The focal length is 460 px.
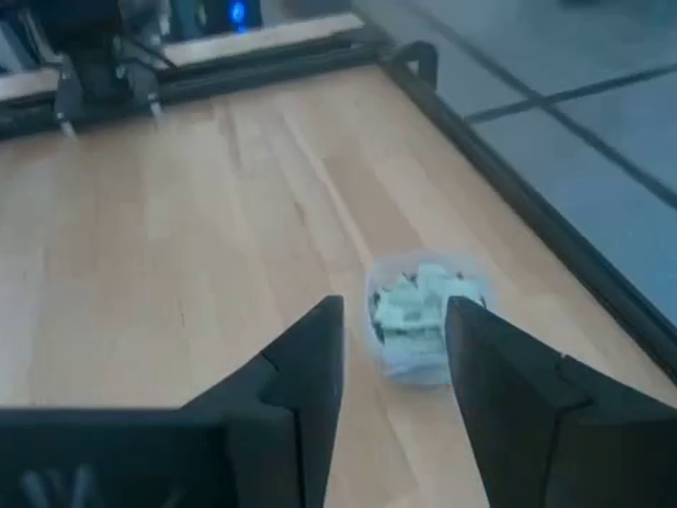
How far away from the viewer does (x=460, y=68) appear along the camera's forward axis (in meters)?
2.783

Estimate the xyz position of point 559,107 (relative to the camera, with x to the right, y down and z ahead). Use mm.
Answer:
(1132, -748, 2301)

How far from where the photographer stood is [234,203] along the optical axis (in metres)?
0.456

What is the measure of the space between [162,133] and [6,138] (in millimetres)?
192

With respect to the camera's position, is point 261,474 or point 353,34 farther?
point 353,34

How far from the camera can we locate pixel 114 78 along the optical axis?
54.6 cm

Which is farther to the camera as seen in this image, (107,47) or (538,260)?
(107,47)

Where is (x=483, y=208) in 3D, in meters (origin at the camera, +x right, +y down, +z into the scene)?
(0.138, -0.044, 0.432)

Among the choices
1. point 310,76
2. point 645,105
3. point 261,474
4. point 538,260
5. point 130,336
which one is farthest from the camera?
point 645,105

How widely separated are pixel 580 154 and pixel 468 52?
1158 mm

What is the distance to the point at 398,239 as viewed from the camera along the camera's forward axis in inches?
16.19

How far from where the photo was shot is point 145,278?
15.64 inches

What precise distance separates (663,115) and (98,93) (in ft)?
8.137

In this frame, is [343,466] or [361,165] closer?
[343,466]

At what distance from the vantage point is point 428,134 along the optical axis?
1.696ft

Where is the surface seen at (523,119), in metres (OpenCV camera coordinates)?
(0.958, -0.695, 2.326)

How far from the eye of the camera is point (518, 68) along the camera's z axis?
8.281ft

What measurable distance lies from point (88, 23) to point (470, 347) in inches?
22.52

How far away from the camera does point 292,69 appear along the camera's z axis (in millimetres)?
610

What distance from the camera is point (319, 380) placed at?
0.230ft

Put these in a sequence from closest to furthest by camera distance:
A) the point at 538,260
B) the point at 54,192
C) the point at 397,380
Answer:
the point at 397,380, the point at 538,260, the point at 54,192

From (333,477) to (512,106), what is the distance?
2524mm

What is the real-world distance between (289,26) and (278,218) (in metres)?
0.415
